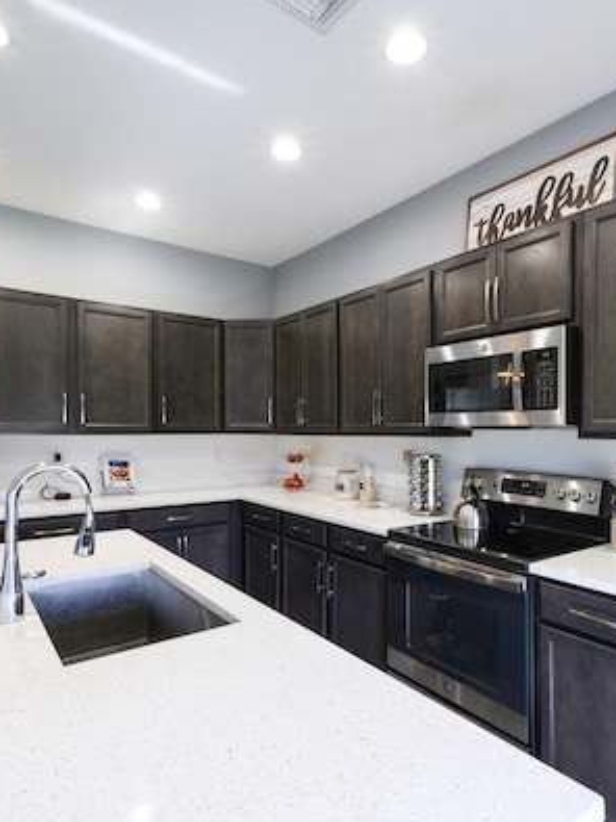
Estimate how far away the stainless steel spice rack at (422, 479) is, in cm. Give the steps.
Endpoints: (424, 452), (426, 516)
Real span ≈ 37.4 cm
Span in pixels = √((426 − 424)² + (516 − 452)²) = 64 px
Focal length ≈ 510 px
Depth = focal length × real span ÷ span in pixels = 510 × 37.4 ÷ 64 = 298.0 cm
